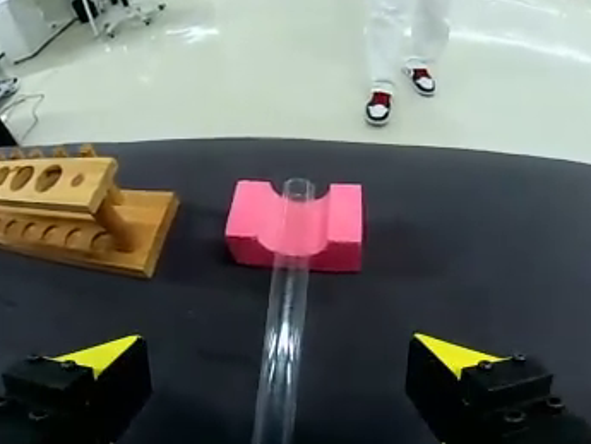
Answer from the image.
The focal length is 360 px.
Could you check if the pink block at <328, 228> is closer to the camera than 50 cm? Yep.
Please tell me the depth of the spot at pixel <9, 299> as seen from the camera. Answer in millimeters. It's 233 mm away.
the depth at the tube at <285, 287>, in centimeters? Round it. 22 cm, roughly.
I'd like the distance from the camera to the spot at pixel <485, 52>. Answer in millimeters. The spot at pixel <485, 52> sits about 1778 mm away.
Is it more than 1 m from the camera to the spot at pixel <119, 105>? Yep.
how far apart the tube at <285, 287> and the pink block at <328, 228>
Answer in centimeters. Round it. Roughly 5 cm in a straight line.
